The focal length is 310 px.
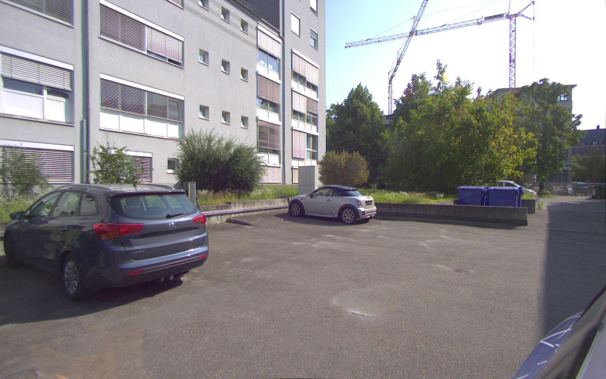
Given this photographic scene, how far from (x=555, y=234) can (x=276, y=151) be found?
61.1ft

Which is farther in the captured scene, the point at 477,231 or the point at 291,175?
the point at 291,175

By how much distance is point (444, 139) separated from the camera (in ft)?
73.8

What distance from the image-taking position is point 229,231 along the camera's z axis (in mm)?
9561

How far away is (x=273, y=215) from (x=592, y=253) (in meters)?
9.49

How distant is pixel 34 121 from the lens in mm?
11357

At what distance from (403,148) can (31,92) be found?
787 inches

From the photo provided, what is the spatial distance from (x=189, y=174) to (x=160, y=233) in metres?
8.59

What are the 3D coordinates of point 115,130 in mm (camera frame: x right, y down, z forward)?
(-8061, -2329, 13746)

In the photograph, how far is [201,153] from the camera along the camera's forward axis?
43.1 feet

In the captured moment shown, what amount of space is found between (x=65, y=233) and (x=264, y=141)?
61.5ft

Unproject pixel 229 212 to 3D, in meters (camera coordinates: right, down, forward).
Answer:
(-2.65, 0.99, 12.06)

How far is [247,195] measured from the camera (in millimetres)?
13633

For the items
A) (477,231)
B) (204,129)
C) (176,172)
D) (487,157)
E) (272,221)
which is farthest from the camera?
(487,157)

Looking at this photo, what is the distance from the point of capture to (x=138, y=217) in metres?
3.97

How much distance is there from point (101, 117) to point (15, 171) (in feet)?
20.9

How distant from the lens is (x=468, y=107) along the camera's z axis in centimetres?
2002

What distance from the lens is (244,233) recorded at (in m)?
9.21

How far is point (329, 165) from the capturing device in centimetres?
2424

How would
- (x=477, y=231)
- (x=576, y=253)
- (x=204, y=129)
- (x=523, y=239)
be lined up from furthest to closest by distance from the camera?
1. (x=204, y=129)
2. (x=477, y=231)
3. (x=523, y=239)
4. (x=576, y=253)

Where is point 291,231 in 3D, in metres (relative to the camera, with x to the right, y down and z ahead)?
(-0.23, 1.34, 9.67)

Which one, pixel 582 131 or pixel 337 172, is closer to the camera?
pixel 337 172
